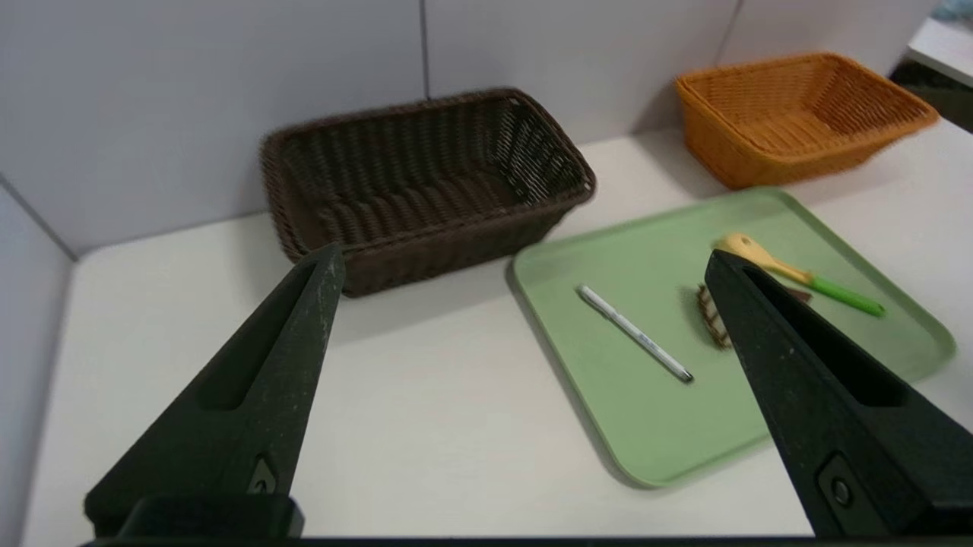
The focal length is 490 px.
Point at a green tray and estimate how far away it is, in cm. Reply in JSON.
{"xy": [673, 426], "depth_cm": 41.7}
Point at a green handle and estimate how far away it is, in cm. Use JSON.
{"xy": [822, 286], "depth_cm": 51.1}
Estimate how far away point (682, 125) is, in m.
0.727
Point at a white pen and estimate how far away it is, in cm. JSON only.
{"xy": [589, 297], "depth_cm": 49.6}
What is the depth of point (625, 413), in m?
0.423
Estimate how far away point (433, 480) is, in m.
0.384
